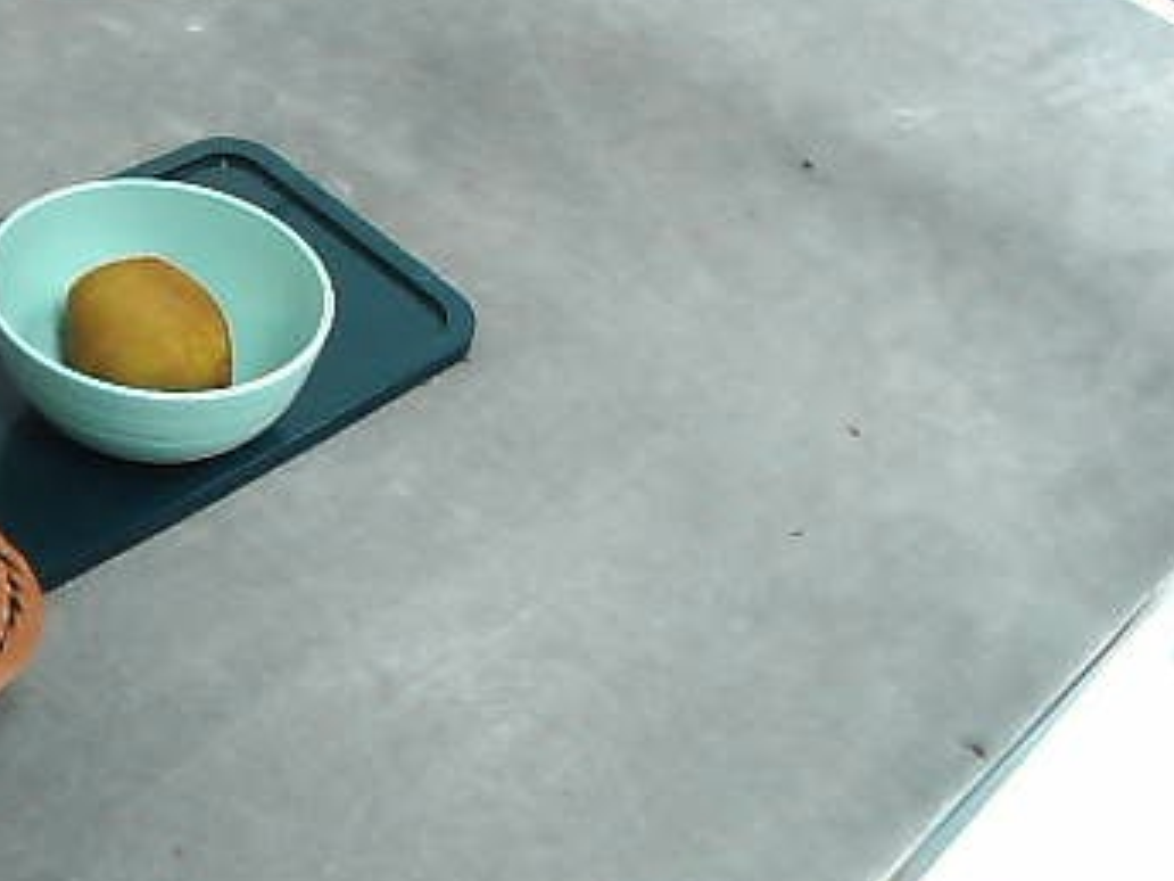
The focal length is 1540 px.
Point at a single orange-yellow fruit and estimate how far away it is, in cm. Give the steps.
Pixel: (151, 319)
Opposite edges: (63, 324), (226, 324)
Span in pixels = 226 - 63 = 163 px
Physical span ≈ 5.8 cm
Distance = focal length · physical span / span in pixels = 1540 · 5.8 / 163 = 54.8 cm
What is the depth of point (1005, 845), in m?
0.512
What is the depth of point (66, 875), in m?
0.442
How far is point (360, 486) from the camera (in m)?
0.571
